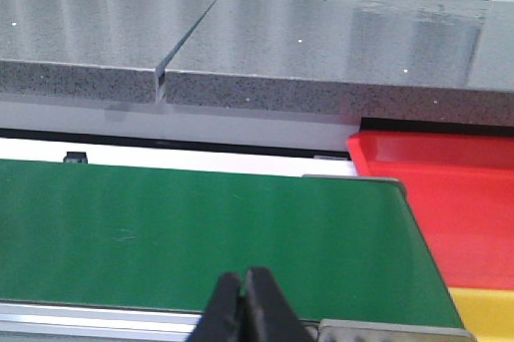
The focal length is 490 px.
To center on the green conveyor belt, the arm must translate left.
The forward distance from the fingertips along the gripper's pointing direction to the green conveyor belt is 175 millimetres.
